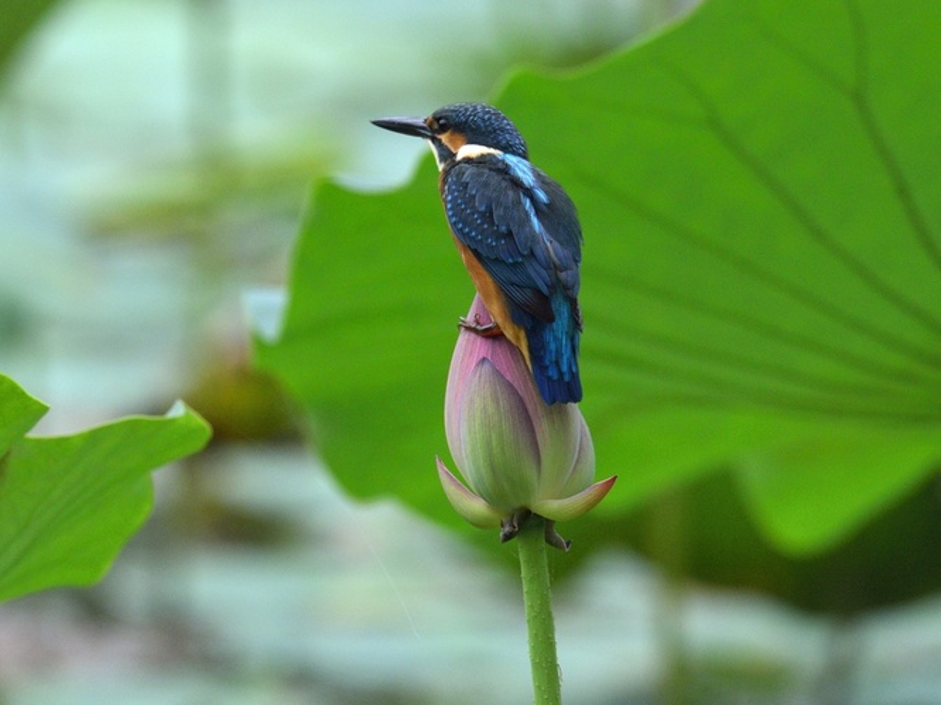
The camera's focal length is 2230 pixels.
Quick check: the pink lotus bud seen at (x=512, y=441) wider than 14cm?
no
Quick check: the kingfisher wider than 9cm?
no
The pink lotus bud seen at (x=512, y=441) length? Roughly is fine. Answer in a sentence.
Tip to tip, the pink lotus bud seen at (x=512, y=441) measures about 9cm.
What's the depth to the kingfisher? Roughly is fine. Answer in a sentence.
The kingfisher appears at a camera distance of 83cm.
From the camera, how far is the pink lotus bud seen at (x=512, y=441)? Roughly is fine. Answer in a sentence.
Along the camera's viewing axis, the pink lotus bud seen at (x=512, y=441) is 82cm out.
